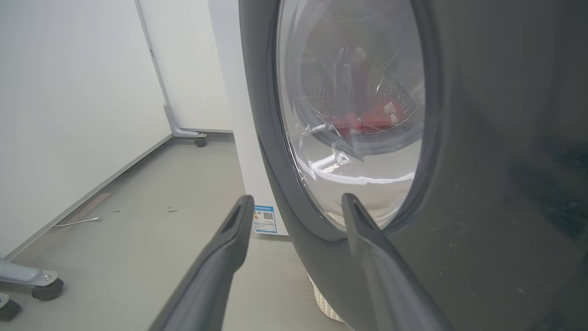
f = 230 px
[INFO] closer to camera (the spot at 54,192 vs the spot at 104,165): The spot at 54,192
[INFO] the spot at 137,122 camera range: 100 cm
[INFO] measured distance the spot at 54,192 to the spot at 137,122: 44 cm
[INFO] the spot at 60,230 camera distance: 76 cm
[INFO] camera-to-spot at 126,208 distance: 83 cm
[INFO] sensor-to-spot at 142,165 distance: 110 cm
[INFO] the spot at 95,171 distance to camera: 82 cm
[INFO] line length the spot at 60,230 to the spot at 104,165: 27 cm
